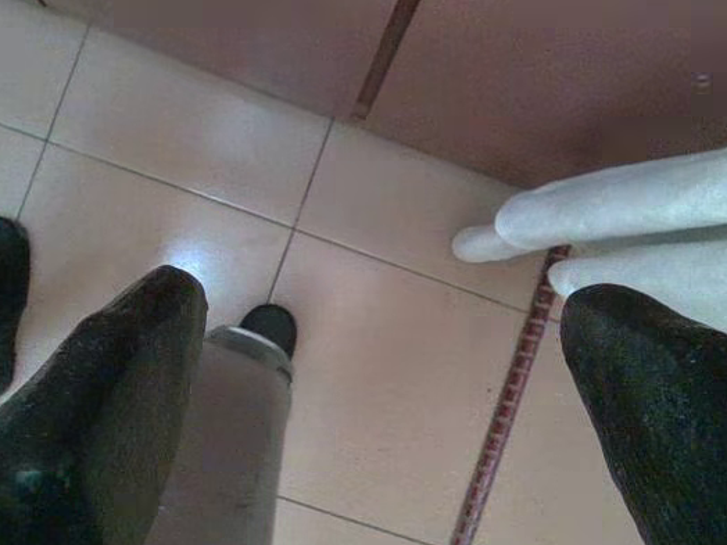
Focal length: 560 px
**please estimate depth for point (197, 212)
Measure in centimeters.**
about 61.8 cm

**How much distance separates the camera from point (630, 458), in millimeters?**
about 82 mm

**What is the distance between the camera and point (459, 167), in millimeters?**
about 652 mm

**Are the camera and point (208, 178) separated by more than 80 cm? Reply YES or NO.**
NO

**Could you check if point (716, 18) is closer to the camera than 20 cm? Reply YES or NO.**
NO

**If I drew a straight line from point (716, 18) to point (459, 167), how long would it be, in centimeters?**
about 37.8 cm

